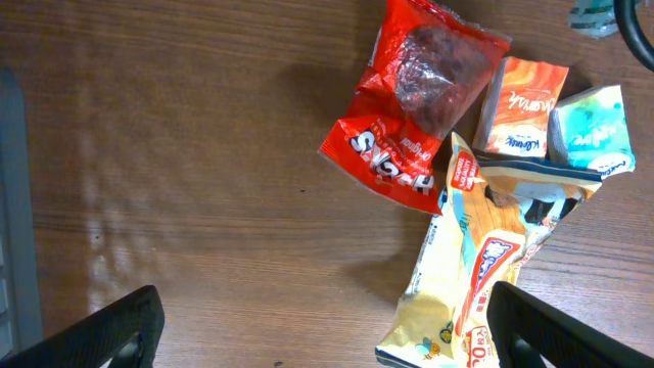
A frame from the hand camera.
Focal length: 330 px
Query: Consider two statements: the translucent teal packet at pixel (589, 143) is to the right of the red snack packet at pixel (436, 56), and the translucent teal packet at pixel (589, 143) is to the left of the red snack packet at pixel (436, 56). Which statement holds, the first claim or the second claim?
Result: the first claim
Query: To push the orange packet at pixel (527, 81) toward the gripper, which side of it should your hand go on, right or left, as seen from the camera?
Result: right
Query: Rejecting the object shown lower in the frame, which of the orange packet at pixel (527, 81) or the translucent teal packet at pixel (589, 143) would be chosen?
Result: the orange packet
